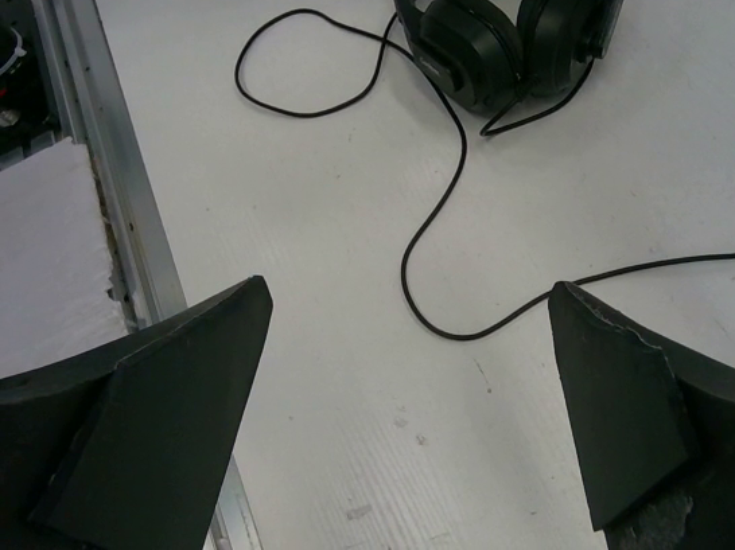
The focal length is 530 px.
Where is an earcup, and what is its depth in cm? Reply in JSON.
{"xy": [560, 6], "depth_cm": 32.6}
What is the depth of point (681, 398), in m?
0.075
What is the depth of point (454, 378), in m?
0.315
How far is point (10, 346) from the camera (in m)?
0.375
